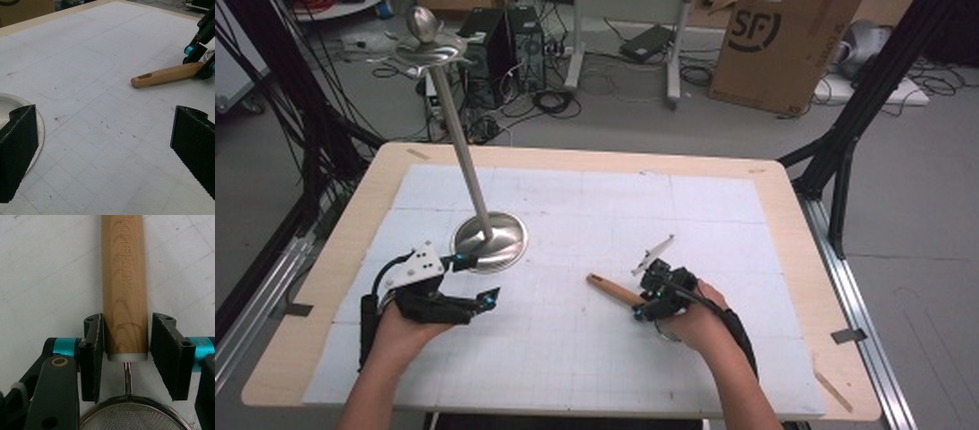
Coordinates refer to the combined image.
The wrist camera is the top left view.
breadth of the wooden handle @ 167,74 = 0.021 metres
